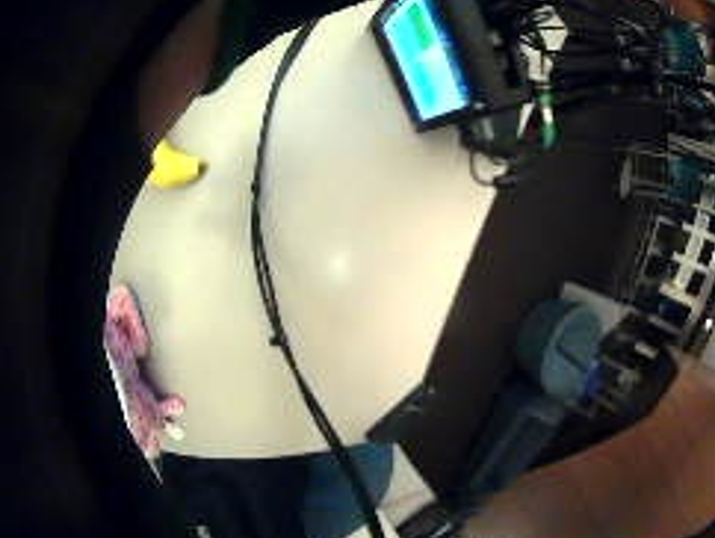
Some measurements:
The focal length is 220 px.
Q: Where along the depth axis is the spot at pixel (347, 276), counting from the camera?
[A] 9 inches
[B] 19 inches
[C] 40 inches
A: A
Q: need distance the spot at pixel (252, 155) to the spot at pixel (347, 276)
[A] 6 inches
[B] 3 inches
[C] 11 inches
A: A
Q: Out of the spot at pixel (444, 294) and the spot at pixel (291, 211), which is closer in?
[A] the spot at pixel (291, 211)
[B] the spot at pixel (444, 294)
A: A
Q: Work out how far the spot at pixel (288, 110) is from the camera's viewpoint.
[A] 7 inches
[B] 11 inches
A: A
